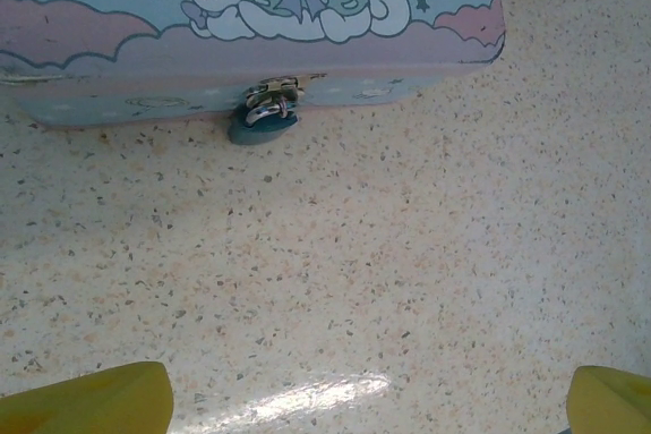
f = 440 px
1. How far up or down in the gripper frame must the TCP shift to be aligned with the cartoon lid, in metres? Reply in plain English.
Looks like 0.07 m up.
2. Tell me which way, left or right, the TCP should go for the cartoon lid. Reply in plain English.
Pretty sure it's left.
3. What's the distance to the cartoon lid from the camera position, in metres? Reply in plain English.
It's 0.11 m away.
